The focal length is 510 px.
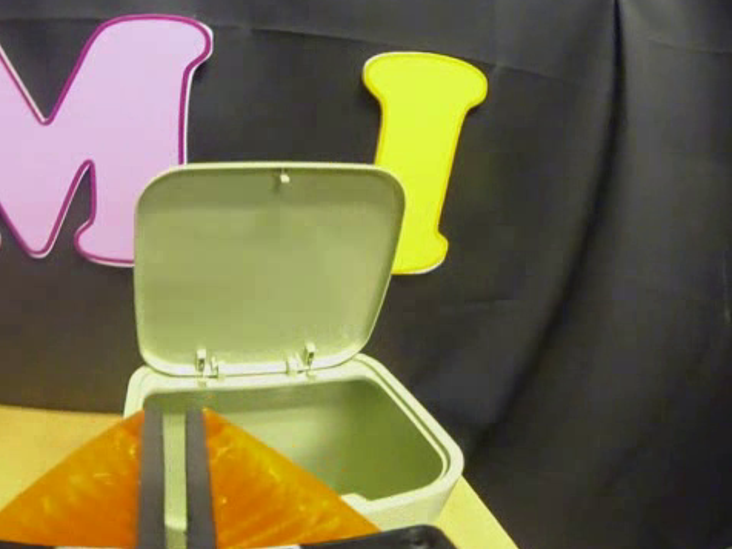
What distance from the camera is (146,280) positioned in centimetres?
32.4

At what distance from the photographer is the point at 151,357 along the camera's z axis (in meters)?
0.357

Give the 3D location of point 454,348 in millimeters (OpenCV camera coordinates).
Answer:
(147, 132, 777)

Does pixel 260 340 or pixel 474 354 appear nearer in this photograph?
pixel 260 340

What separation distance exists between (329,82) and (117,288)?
35.9 cm

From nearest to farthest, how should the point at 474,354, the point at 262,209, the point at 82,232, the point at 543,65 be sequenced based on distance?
the point at 262,209 → the point at 82,232 → the point at 543,65 → the point at 474,354

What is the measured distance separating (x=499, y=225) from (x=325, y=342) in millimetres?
362

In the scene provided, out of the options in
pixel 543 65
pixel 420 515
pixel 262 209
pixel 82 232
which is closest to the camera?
pixel 420 515

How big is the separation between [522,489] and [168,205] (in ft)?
2.815

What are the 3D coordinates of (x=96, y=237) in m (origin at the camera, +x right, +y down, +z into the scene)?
(-0.289, -0.041, 0.475)

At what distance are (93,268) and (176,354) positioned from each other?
0.715 feet

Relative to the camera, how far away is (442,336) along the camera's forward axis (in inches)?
29.52

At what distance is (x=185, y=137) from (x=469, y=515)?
2.114 feet

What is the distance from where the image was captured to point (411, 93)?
1.704ft

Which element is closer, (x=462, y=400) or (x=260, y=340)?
(x=260, y=340)

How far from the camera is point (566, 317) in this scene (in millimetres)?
779

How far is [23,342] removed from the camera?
529mm

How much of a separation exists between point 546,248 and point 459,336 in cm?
19.8

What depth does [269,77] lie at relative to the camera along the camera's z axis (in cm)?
46.1

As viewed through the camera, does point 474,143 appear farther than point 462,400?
No

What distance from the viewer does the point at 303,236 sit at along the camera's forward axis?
357 mm

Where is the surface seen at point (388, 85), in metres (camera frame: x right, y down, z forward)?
(0.036, -0.226, 0.506)

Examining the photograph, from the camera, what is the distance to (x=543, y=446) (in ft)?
2.619
